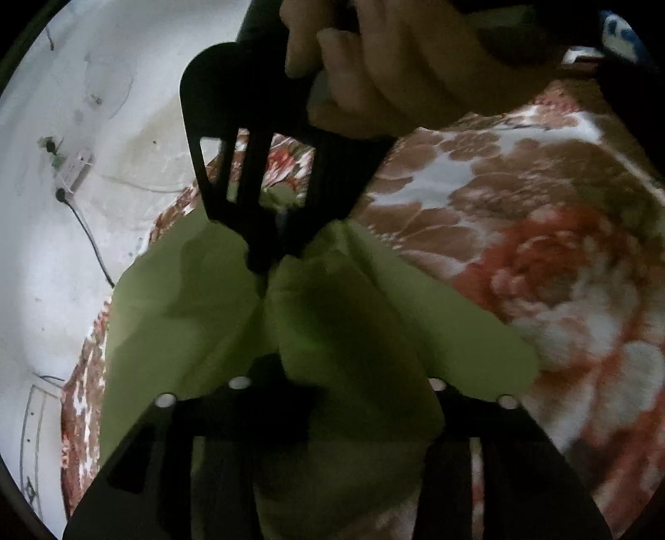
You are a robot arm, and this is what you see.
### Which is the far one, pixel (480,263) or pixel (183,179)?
Pixel (183,179)

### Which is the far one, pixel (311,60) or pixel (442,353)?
Pixel (442,353)

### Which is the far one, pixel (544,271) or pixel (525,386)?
Pixel (544,271)

